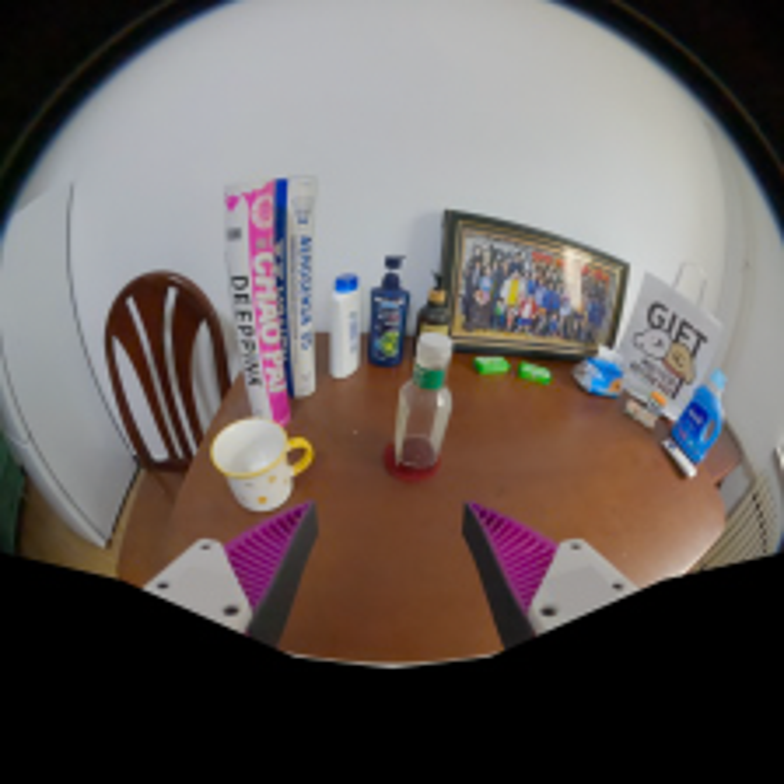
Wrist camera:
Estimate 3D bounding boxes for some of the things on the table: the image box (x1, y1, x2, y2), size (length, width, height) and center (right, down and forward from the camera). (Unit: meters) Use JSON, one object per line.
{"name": "white mug", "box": [210, 416, 315, 511], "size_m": [0.109, 0.106, 0.091], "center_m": [-0.172, 0.097, 0.368]}

